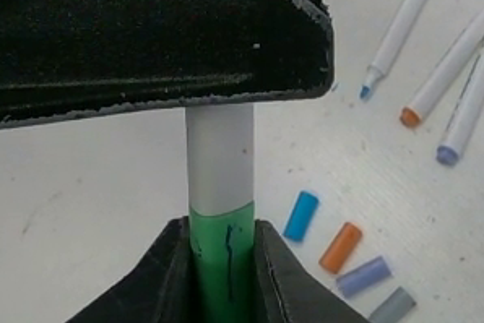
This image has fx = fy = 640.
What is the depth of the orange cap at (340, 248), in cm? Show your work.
Physical span ~ 3.1 cm
Edges: (326, 270), (355, 226)
Span in the image = sqrt((355 - 326)**2 + (270 - 226)**2) = 53 px
Distance = focal length * physical span / span in the image = 640 * 3.1 / 53 = 37.4 cm
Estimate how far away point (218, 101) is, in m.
0.101
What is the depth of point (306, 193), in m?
0.398
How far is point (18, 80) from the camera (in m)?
0.099
